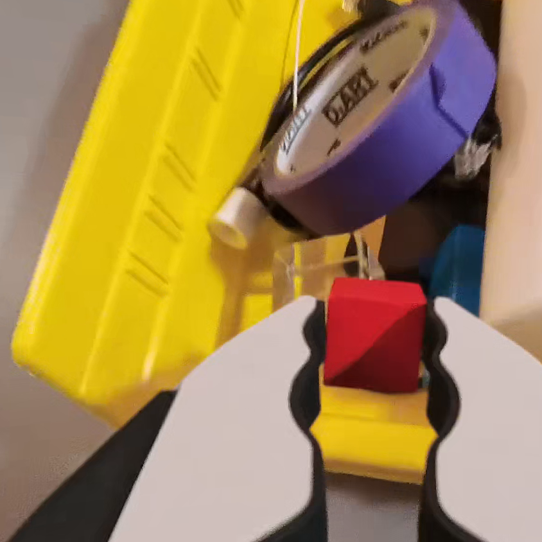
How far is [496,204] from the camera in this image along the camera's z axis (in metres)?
0.172

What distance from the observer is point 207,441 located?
8.5 cm

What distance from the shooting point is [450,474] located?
7.2 cm

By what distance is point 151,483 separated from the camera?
0.257 ft

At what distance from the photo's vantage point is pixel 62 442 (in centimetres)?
26.0

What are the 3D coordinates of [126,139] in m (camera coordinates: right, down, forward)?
(-0.045, -0.042, 0.197)

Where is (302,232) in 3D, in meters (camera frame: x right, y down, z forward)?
(0.018, -0.016, 0.248)

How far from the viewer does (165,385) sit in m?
0.207

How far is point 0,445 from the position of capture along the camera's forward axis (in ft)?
0.884

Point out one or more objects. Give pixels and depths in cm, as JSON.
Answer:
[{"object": "yellow bin", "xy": [174, 144], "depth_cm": 21.6}, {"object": "red cube", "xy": [374, 343], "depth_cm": 13.1}]

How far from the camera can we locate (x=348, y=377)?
0.135m
